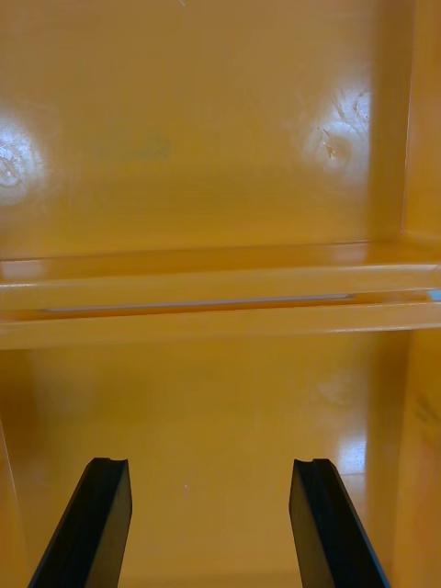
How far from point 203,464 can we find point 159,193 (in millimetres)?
201

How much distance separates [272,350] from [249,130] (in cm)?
14.7

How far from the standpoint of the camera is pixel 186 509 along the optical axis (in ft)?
0.934

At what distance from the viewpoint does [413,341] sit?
0.248m

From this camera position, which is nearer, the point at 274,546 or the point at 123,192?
the point at 123,192

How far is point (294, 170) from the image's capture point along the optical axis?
230 mm

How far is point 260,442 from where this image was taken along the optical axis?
0.893ft

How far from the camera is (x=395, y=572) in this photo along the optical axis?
28.8 centimetres

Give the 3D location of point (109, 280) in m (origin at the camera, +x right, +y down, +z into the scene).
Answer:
(-0.051, -0.006, 0.181)

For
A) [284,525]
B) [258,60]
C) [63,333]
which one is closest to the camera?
[63,333]

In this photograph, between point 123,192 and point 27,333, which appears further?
point 123,192

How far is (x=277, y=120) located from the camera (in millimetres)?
223

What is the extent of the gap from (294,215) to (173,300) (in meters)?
0.106

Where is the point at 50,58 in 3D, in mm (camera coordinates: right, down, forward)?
(-96, -139, 212)

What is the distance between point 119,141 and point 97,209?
4.5 centimetres

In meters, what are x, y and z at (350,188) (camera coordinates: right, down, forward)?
(0.089, -0.068, 0.234)

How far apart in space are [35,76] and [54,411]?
8.71 inches

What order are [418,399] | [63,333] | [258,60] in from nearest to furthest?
[63,333]
[258,60]
[418,399]

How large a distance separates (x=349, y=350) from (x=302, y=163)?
0.132m

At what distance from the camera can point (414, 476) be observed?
0.254 m

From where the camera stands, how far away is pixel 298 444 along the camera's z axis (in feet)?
0.896

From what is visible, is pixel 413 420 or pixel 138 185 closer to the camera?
pixel 138 185

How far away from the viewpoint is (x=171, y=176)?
229 millimetres
